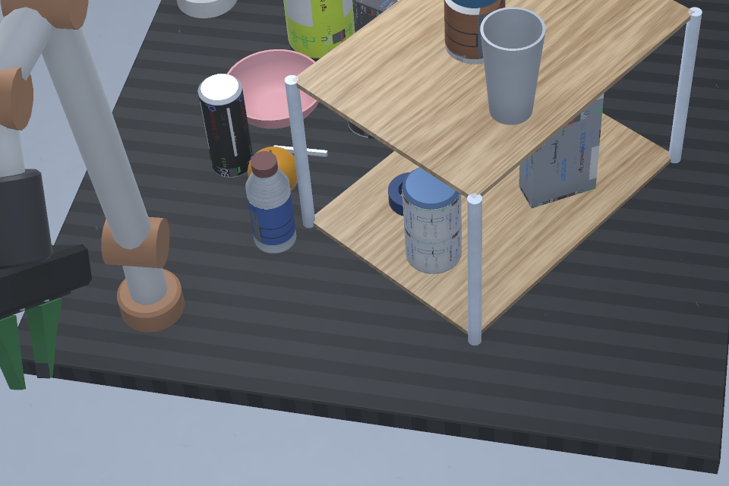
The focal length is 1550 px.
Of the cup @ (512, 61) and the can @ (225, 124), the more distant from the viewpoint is the can.
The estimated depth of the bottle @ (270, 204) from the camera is 5.9 ft.
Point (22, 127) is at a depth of 4.5 ft.
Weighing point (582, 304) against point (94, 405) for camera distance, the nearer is point (582, 304).
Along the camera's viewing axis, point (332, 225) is 6.1 ft out.
